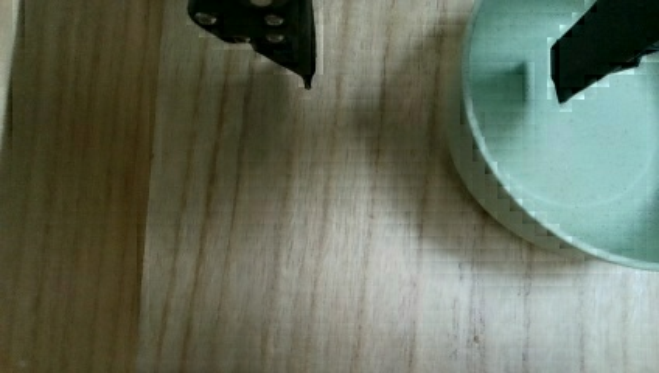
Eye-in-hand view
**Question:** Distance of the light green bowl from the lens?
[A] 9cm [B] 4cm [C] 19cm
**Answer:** C

